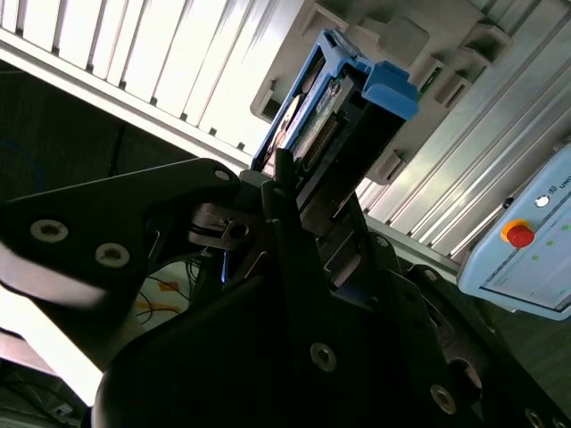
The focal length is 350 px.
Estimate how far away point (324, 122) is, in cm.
13.3
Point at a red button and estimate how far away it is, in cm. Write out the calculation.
Pixel: (520, 235)
Opposite edges: (511, 227), (528, 244)
Apparent size = √((528 - 511)² + (244 - 227)²) = 24 px
True size ≈ 3.0 cm
Distance from the camera = focal length · true size / apparent size = 350 · 3.0 / 24 = 43.8 cm
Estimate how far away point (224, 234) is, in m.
0.111
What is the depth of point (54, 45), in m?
0.404
